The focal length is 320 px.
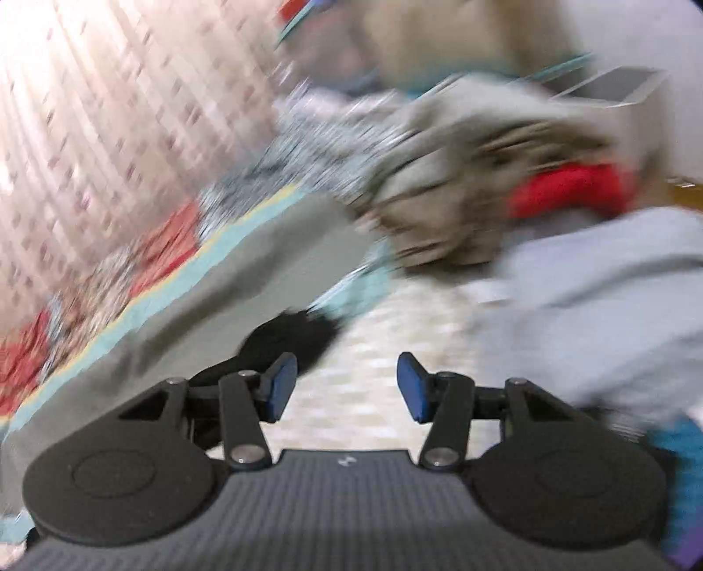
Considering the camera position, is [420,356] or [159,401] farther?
[420,356]

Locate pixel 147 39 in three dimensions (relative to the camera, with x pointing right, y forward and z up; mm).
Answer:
(-767, 838, 940)

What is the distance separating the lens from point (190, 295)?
564 mm

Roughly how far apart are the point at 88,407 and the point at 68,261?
81.5cm

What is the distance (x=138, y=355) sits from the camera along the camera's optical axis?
54.3cm

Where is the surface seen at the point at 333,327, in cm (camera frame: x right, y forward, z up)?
(-1.4, 38.6, -5.2)

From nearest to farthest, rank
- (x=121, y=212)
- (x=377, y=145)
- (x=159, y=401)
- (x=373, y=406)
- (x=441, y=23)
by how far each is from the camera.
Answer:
(x=159, y=401), (x=373, y=406), (x=441, y=23), (x=377, y=145), (x=121, y=212)

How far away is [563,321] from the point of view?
0.184 meters

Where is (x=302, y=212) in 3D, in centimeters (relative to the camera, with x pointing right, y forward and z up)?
(-7.9, 60.5, 13.0)

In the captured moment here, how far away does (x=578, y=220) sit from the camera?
0.790ft

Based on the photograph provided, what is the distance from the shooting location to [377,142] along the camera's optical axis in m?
0.598

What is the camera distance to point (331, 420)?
10.90 inches

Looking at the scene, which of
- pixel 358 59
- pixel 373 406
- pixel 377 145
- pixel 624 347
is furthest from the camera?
pixel 358 59

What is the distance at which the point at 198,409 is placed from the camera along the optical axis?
0.080m

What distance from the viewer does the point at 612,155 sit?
0.238m

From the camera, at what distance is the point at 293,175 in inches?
29.53

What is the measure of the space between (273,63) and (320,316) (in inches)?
47.80

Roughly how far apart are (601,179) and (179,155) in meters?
1.302

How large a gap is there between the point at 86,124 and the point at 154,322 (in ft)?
3.187

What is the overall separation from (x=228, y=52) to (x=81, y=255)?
3.280ft

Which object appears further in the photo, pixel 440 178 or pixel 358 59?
pixel 358 59

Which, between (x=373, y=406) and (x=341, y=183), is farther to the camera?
(x=341, y=183)

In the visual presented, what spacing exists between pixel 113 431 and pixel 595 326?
23.6 centimetres
